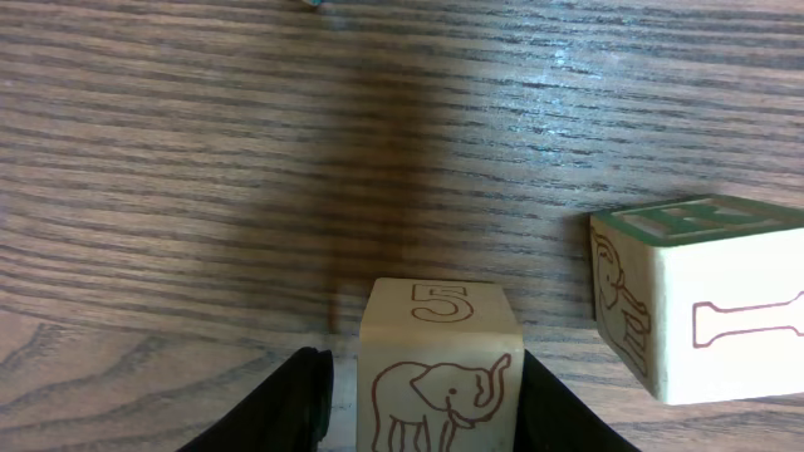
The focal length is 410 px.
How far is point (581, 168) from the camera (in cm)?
9.7
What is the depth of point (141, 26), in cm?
9.6
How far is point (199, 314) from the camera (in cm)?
11.3
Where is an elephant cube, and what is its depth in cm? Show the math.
Pixel: (442, 347)
Endpoints: (358, 365), (521, 367)
Apparent size = √((521 - 358)² + (367 - 365)²) = 163 px
Actual size ≈ 3.0 cm
Distance = focal length × actual size / apparent size = 410 × 3.0 / 163 = 7.5 cm
